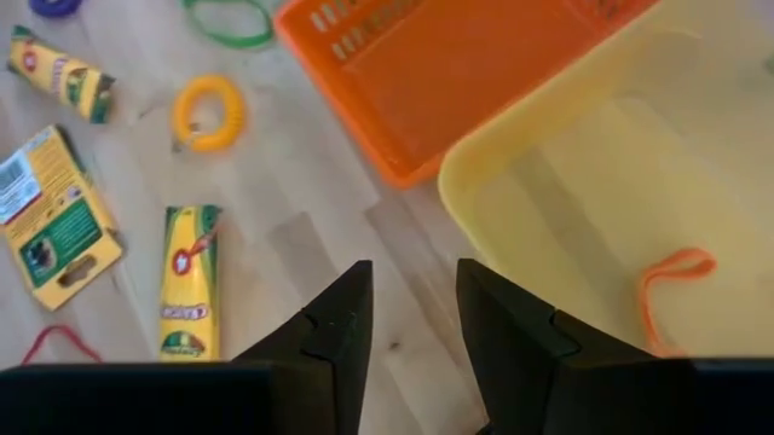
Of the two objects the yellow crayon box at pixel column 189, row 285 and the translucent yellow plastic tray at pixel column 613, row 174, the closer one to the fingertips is the translucent yellow plastic tray.
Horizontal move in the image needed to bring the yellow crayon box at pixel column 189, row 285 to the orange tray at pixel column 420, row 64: right.
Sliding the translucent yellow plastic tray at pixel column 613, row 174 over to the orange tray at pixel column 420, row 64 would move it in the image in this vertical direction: up.
